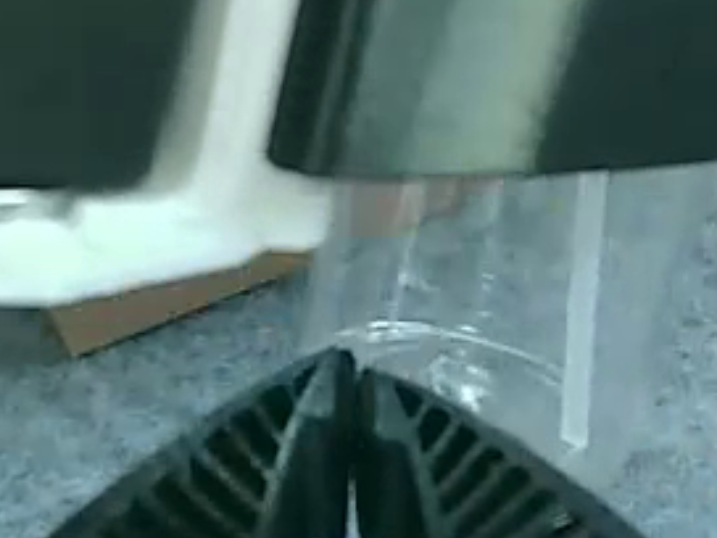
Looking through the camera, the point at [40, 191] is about 2.9 inches away.
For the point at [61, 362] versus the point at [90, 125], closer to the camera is the point at [90, 125].
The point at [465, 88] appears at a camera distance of 3.0 inches.
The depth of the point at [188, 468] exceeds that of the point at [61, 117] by 1.5 inches.
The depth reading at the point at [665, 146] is 3.4 inches.
